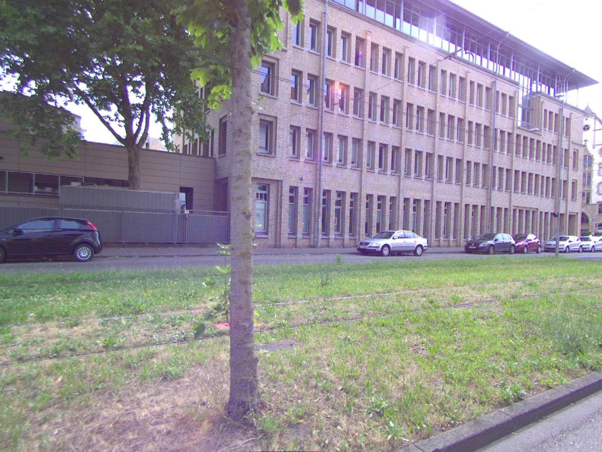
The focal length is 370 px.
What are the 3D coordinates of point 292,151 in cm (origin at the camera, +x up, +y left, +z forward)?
(443, 58, 2318)

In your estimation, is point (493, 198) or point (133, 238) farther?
point (493, 198)

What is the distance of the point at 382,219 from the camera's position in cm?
2701

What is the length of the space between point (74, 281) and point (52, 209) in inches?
411

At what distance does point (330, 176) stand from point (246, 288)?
57.8 feet

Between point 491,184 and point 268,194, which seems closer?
point 268,194

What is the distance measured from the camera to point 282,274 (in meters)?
9.94

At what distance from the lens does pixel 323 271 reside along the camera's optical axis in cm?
1054

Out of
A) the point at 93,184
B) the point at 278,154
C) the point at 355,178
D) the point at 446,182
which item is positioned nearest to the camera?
the point at 93,184

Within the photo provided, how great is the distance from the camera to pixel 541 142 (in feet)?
129

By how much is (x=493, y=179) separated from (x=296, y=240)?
22057mm

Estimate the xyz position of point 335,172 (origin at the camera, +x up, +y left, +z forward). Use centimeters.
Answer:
(337, -219, 2433)

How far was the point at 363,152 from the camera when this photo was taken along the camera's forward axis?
1004 inches

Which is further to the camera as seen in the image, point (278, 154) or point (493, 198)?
point (493, 198)

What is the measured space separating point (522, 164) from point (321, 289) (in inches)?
1447

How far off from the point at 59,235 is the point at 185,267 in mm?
5133

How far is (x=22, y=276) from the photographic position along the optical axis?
25.5 feet

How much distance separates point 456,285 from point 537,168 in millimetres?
36652

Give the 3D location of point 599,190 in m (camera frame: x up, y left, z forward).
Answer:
(6.45, -55.91, 71.90)

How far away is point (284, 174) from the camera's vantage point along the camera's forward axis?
72.3ft

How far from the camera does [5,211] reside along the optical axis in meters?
14.9

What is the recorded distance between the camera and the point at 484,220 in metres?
33.7

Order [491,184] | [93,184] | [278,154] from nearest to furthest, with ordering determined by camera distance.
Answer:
[93,184] → [278,154] → [491,184]
